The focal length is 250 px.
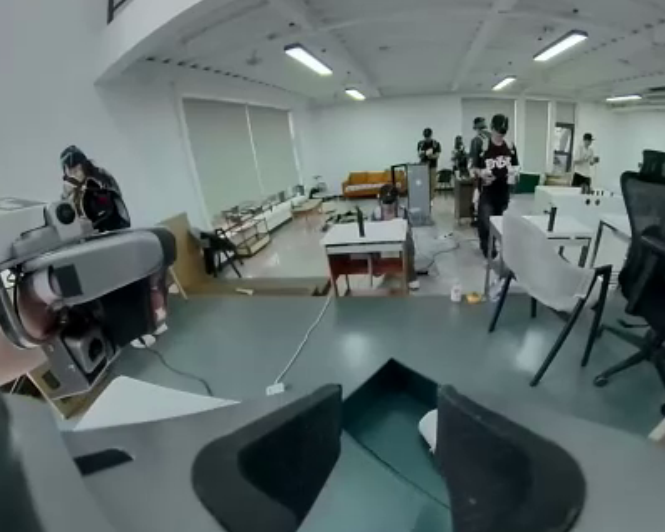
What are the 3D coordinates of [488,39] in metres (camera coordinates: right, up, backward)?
(1.797, 2.916, -2.134)

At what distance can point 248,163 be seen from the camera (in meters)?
4.571

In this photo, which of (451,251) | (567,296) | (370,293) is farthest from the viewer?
(451,251)

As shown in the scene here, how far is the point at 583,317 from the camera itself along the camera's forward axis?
1.100 m

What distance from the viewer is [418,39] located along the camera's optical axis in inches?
102.36

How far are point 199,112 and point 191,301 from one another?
8.854ft

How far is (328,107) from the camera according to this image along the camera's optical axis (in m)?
5.607

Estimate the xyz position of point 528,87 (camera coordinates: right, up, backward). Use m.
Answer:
(4.119, 4.048, -3.800)

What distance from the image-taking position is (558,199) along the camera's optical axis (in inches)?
109.96

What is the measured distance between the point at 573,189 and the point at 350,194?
190.35 inches

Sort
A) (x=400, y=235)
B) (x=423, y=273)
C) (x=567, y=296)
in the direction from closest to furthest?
(x=567, y=296) < (x=400, y=235) < (x=423, y=273)

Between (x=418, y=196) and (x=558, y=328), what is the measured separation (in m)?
3.131

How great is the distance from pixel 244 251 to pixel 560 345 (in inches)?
161.50

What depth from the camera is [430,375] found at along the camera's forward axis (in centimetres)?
112.3

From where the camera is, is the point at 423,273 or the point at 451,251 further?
the point at 451,251

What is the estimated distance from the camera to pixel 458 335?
1.317 meters

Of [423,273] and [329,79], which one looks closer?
[423,273]

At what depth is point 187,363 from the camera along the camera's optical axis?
5.359ft

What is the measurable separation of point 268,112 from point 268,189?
1.614m

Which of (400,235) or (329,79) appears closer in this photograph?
(400,235)

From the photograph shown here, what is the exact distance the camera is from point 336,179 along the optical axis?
6.220 m

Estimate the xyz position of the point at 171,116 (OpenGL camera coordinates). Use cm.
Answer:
(-213.3, 185.3, -282.4)

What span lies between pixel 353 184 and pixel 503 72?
4164 mm
